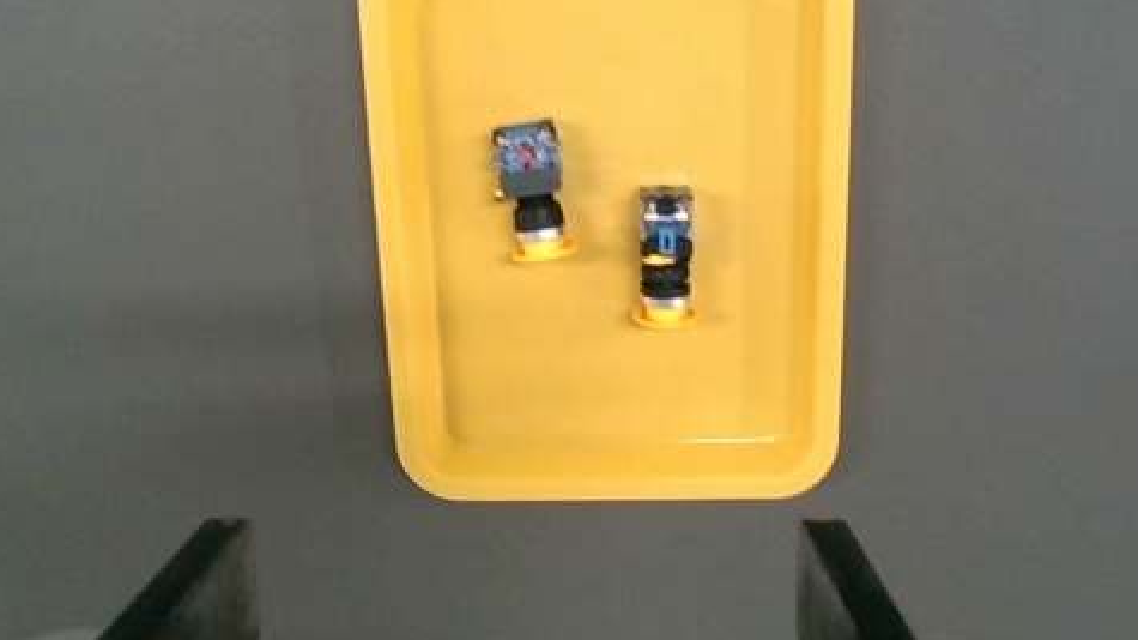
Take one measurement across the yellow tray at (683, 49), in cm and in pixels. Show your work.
True size ≈ 26.4 cm
Edges: (376, 214), (843, 209)
Size in pixels = √((843 − 376)² + (214 − 209)²) = 467 px
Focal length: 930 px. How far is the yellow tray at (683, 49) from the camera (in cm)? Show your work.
Distance from the camera = focal length × true size ÷ size in pixels = 930 × 26.4 ÷ 467 = 52.6 cm
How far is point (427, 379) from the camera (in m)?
0.57
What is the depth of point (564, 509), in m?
0.60
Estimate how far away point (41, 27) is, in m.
0.54
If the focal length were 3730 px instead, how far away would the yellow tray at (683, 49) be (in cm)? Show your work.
Distance from the camera = focal length × true size ÷ size in pixels = 3730 × 26.4 ÷ 467 = 210.9 cm
